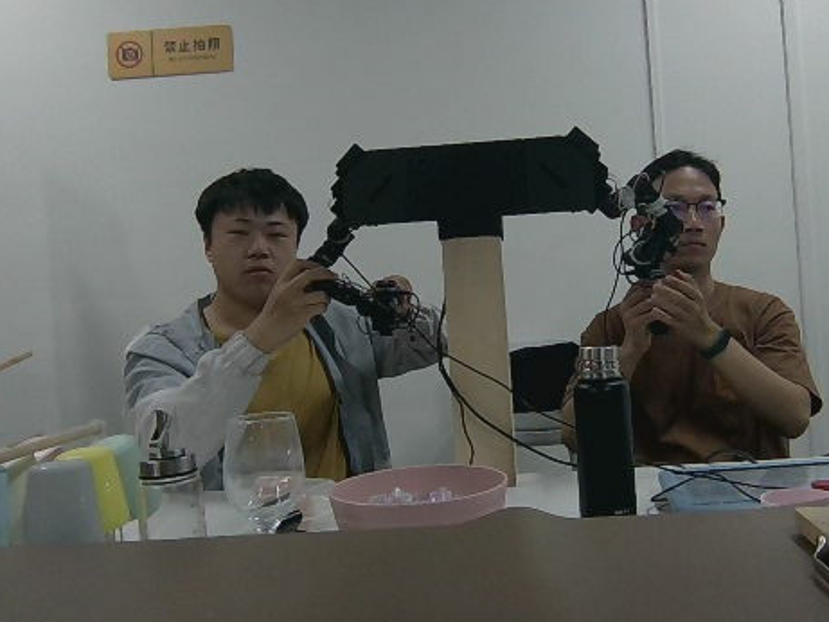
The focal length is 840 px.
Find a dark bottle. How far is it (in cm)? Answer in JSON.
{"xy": [599, 392], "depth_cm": 101.0}
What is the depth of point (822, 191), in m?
2.575
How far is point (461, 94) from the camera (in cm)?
262.6
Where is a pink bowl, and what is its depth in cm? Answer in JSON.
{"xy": [468, 500], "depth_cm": 83.7}
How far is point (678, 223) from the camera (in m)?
1.366
